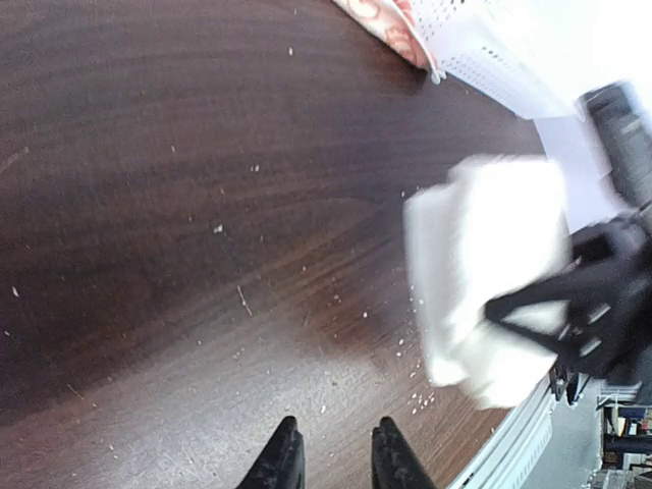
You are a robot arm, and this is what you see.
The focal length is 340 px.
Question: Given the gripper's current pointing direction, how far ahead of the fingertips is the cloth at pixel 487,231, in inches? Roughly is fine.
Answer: 3

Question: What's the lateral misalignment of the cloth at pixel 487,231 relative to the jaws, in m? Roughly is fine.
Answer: 0.07 to the right

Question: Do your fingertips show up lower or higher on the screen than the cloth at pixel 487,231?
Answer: lower

